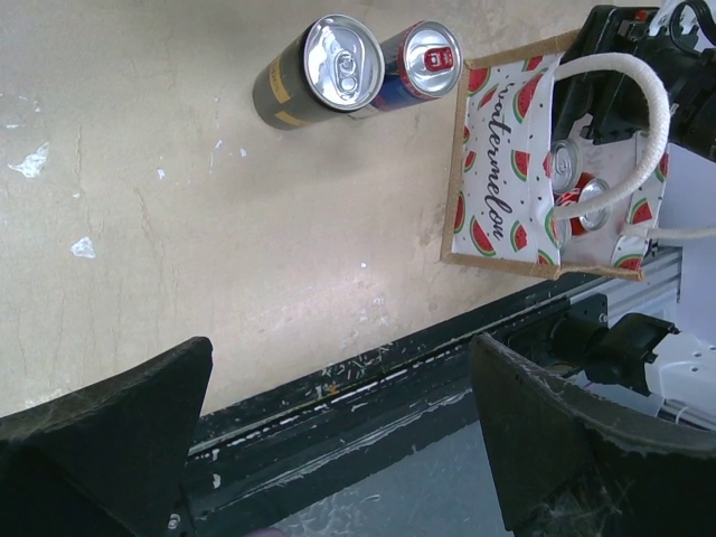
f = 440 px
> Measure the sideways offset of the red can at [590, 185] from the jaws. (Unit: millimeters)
239 mm to the right
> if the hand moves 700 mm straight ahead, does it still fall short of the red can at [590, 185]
No
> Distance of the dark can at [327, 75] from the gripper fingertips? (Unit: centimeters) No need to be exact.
Around 19 cm
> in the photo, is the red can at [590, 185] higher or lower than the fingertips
Higher
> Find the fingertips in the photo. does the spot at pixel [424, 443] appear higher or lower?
Lower
